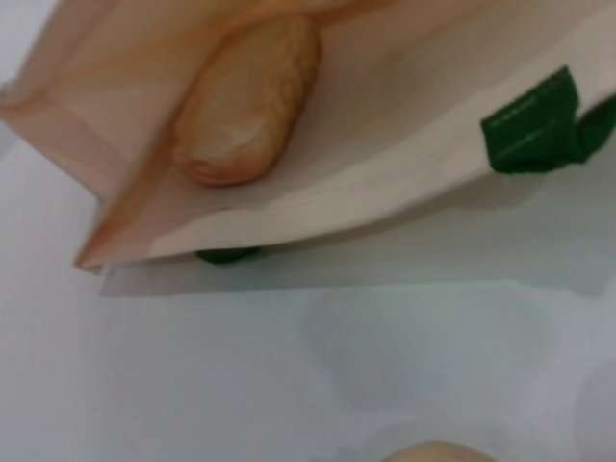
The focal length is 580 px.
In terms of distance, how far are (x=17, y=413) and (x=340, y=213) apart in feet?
0.586

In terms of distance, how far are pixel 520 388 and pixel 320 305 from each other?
0.297ft

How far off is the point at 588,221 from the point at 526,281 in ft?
0.132

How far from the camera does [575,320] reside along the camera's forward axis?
0.230 m

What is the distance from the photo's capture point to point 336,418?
234mm

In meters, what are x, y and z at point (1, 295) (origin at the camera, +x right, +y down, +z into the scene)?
(-0.175, 0.035, 0.328)

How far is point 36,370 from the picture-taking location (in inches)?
11.40

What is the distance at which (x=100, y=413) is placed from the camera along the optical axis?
0.265m

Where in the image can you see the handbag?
(403,144)

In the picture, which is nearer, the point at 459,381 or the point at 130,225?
the point at 459,381

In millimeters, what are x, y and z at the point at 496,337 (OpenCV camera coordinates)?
(73, 42, 235)

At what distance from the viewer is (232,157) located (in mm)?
290

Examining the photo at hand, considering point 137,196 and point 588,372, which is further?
point 137,196

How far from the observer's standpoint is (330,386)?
0.242 meters

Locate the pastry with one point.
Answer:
[437, 451]

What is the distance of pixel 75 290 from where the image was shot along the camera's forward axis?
31.5cm

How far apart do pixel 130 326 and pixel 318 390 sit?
0.106m

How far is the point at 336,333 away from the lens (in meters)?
0.256

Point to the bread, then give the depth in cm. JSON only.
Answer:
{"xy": [245, 102], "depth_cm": 29.6}
